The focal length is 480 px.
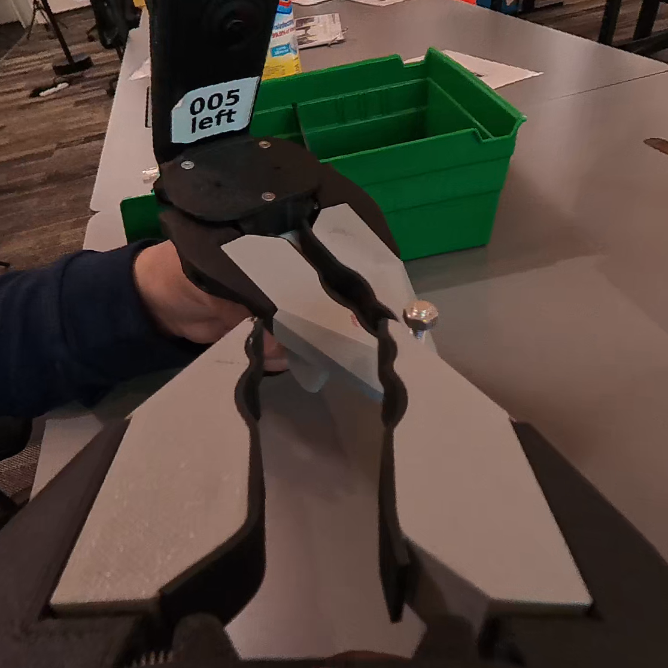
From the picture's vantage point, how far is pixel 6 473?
1243 mm

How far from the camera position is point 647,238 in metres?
0.394

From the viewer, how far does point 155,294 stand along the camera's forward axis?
28.6cm

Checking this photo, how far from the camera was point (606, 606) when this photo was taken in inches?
2.39

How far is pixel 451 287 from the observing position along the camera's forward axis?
0.379 m

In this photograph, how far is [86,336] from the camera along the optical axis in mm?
302

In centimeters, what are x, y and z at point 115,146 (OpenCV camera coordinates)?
(-32.3, -27.1, 72.7)

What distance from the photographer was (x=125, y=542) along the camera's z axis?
0.067 meters

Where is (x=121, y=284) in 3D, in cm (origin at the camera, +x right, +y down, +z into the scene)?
(-13.2, -2.9, 29.7)

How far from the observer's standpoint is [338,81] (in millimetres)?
496

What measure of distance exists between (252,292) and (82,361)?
0.611 ft

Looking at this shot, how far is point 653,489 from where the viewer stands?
0.782 feet

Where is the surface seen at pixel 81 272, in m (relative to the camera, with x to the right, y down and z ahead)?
(-0.161, -0.038, 0.306)
